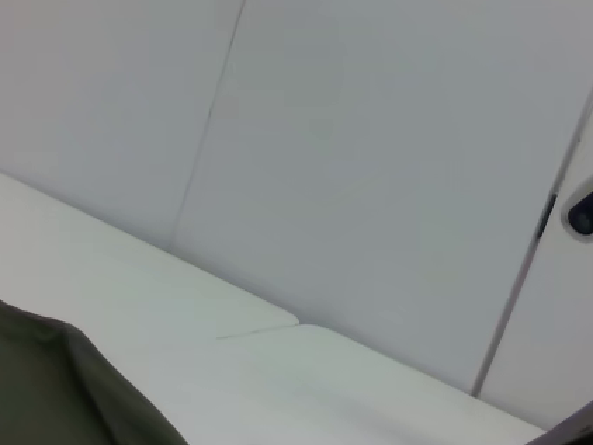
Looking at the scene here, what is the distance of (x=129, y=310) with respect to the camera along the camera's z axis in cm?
73.8

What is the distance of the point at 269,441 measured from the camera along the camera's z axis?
563mm

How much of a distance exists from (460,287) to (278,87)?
11.56 inches

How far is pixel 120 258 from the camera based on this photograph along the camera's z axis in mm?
901

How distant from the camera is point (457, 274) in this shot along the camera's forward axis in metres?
0.859

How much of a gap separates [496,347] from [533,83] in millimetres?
252

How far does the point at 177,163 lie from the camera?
101.3 cm

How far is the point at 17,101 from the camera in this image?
3.663 ft

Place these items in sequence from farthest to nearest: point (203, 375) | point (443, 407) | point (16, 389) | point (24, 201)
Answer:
1. point (24, 201)
2. point (443, 407)
3. point (203, 375)
4. point (16, 389)

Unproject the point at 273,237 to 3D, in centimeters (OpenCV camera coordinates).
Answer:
(-2.6, 1.7, 95.3)

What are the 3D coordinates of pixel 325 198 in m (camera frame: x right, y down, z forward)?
(0.031, -0.026, 0.924)

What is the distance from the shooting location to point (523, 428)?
2.598 ft

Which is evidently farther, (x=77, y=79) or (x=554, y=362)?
(x=77, y=79)

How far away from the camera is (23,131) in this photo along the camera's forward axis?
111.4 cm

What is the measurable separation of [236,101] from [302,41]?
102mm

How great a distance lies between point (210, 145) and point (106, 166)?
155 millimetres

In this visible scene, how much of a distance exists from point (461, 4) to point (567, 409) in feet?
1.300

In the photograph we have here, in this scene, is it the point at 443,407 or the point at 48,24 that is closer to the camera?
the point at 443,407

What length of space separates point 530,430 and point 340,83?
15.46 inches

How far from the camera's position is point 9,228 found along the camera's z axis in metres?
0.868

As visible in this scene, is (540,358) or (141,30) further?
(141,30)

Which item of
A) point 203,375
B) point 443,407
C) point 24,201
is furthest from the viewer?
point 24,201

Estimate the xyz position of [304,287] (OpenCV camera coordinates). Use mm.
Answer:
(8, 71, 935)
